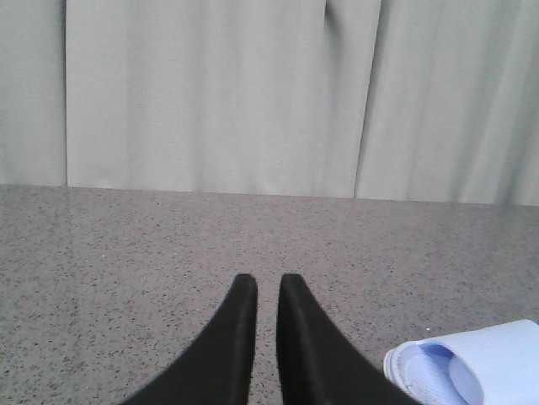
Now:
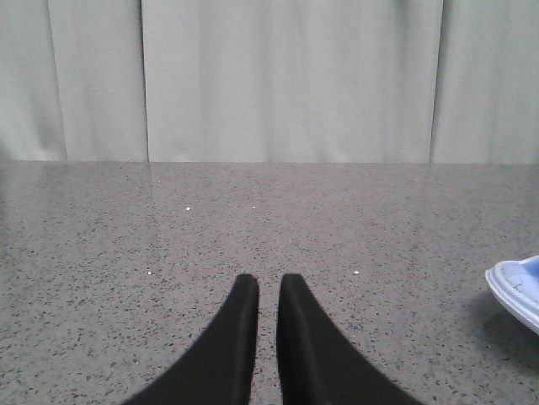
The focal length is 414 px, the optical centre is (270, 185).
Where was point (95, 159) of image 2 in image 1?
[6, 179]
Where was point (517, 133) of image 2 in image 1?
[434, 173]
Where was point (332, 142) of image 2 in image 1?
[263, 173]
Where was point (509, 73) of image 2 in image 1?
[430, 118]
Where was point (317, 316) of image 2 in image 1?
on the gripper
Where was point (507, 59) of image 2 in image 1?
[429, 105]
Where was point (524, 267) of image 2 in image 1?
[421, 347]
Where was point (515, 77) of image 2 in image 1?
[435, 122]
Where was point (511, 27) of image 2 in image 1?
[435, 76]
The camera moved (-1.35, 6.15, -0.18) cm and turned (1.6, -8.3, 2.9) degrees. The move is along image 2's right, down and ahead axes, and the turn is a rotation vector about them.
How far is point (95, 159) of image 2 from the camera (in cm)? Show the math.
Same point in image 1: (6, 179)
Lens distortion: small
Without the rotation = (6, 179) rotated by (-1.6, 8.3, -2.9) degrees = (84, 202)
Shift in y = 202 - 159 = 43 px
Pixels from centre = 202 - 185 = 17 px
Depth = (focal length · move down - pixels from centre · move ahead) / shift = (414 · 6.15 - 17 · (-0.18)) / 43 = (2546.1 - (-3.06)) / 43 = 2549.16 / 43 = 59.3 cm
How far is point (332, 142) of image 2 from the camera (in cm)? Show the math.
Same point in image 1: (263, 173)
Lens distortion: small
Without the rotation = (263, 173) rotated by (-1.6, 8.3, -2.9) degrees = (323, 183)
Shift in y = 183 - 142 = 41 px
Pixels from centre = 183 - 185 = -2 px
Depth = (focal length · move down - pixels from centre · move ahead) / shift = (414 · 6.15 - (-2) · (-0.18)) / 41 = (2546.1 - 0.36) / 41 = 2545.74 / 41 = 62.1 cm
